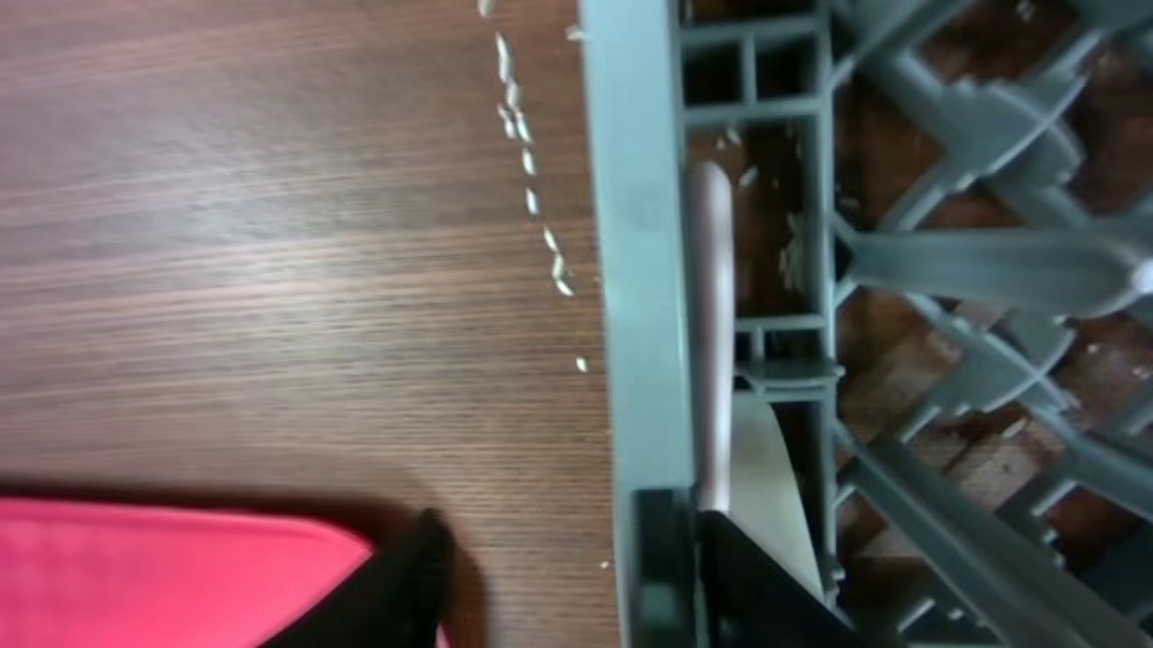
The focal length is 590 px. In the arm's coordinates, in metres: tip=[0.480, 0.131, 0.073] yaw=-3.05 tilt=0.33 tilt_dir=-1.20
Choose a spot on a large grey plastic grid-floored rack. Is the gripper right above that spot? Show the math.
Large grey plastic grid-floored rack: at (640, 270)
Spot straight below the gripper: (597, 410)
Gap right in the image ≈ 0.010 m
Gap up in the image ≈ 0.043 m
Image right, in the arm's axes = (cos(yaw), sin(yaw)) = (cos(-3.05), sin(-3.05)) = (-0.996, -0.091)
Image up, in the arm's axes = (-sin(yaw), cos(yaw)) = (0.091, -0.996)
Move = gap right × image right + gap up × image up = 0.010 × (-0.996, -0.091) + 0.043 × (0.091, -0.996) = (-0.006, -0.044) m
Goal = tip + move = (0.480, 0.131) + (-0.006, -0.044) = (0.474, 0.087) m
Length of the move = √((-0.006)² + (-0.044)²) = 0.044 m
Lined up (within 0.02 m)? 0.044 ≥ 0.02, so no
